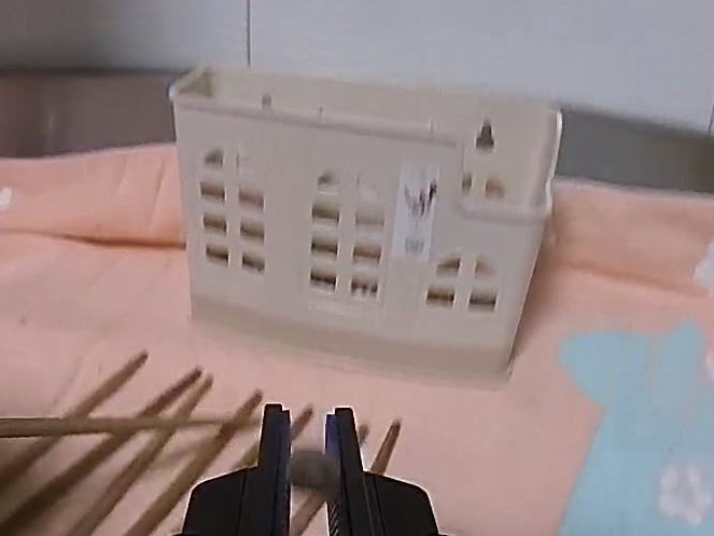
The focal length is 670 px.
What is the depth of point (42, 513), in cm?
27.3
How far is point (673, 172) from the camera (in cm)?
39.7
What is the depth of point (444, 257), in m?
0.321
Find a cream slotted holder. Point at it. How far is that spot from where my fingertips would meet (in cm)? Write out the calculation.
Where the fingertips would meet: at (303, 443), depth ≈ 12.9 cm
Cream slotted holder: at (357, 220), depth ≈ 32.1 cm
Forward = object depth − fingertip depth = 32.1 − 12.9 = 19.2 cm
Right of the fingertips ≈ 2.7 cm
Down from the fingertips ≈ -5.6 cm
Straight-line distance = √(forward² + right² + down²) = √(19.2² + 2.7² + (-5.6)²) = 20.2 cm
